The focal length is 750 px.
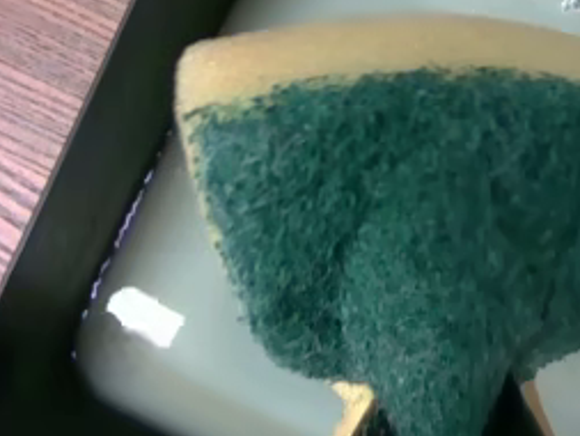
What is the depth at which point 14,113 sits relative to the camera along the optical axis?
206mm

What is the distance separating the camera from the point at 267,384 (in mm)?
211

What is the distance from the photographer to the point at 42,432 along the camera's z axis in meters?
0.20

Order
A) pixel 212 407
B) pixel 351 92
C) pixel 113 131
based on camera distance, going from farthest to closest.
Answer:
pixel 212 407
pixel 113 131
pixel 351 92

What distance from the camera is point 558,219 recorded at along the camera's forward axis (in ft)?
0.24

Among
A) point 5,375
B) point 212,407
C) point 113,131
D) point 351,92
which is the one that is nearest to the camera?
point 351,92

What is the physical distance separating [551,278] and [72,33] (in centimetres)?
15.4

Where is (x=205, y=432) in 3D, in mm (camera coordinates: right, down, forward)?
(-22, 58, 219)

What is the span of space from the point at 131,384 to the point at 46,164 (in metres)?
0.06

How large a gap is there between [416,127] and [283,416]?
157 mm

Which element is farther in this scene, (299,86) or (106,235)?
(106,235)

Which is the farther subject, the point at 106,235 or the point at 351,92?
the point at 106,235

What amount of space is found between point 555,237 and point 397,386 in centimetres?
2.3

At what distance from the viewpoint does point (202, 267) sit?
205 millimetres

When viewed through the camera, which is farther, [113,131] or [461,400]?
[113,131]

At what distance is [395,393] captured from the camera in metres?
0.08

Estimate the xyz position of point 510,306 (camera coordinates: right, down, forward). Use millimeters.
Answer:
(23, 9, 76)

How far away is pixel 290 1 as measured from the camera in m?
0.18

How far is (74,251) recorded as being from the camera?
19.0 centimetres

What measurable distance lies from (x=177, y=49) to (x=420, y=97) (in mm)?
115

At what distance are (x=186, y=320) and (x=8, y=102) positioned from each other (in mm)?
72

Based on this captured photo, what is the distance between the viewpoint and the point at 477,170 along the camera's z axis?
2.74 inches

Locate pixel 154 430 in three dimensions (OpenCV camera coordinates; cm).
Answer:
(-3.5, 5.7, 22.1)
